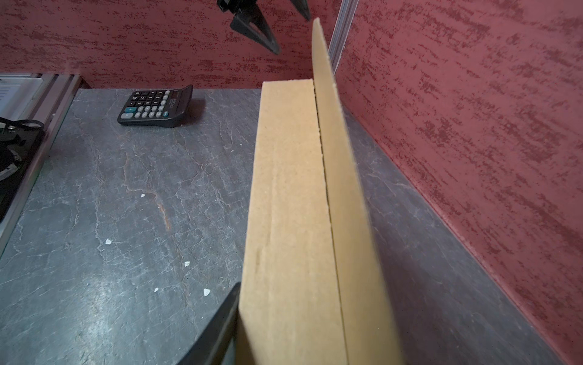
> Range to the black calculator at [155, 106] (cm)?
Approximately 46.3 centimetres.
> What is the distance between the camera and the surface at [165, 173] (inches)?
Depth: 15.1 inches.
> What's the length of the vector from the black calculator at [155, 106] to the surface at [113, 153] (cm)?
That's roughly 13.5 centimetres.
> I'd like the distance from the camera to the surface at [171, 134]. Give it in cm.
It's 45.1 centimetres away.
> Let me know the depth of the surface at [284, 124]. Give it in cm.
About 12.0 centimetres.
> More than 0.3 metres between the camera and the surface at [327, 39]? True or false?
True.
